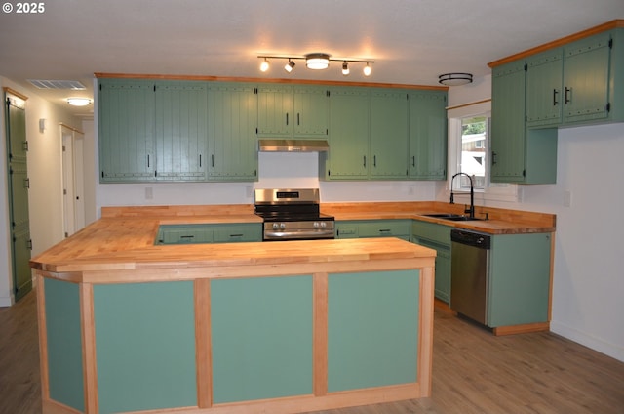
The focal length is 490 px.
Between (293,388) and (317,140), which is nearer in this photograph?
(293,388)

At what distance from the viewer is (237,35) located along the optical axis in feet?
11.9

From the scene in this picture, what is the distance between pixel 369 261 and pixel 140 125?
3.33m

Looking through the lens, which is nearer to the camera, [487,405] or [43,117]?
[487,405]

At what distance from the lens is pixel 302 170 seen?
5.88 m

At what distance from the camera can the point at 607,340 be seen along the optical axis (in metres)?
3.83

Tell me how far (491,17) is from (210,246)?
2356mm

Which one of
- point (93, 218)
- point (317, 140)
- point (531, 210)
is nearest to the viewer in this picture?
point (531, 210)

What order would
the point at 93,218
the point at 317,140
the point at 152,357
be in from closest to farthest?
1. the point at 152,357
2. the point at 317,140
3. the point at 93,218

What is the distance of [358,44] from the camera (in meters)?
3.89

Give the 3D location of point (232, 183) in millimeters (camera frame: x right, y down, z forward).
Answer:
(-916, -275, 5676)

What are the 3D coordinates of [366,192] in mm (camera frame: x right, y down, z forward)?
(669, -175, 6086)

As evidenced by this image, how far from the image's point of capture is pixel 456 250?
4699mm

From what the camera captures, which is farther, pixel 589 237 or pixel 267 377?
pixel 589 237

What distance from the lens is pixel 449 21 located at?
3.32 m

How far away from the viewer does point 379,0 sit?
292cm

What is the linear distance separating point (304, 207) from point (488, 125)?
224 centimetres

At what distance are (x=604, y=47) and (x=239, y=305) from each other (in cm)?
307

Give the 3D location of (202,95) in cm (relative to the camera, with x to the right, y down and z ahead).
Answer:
(-117, -119, 525)

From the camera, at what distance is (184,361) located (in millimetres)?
2707

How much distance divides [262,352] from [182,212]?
307 centimetres

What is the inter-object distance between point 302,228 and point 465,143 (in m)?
2.21

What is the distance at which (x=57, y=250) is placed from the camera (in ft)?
9.75
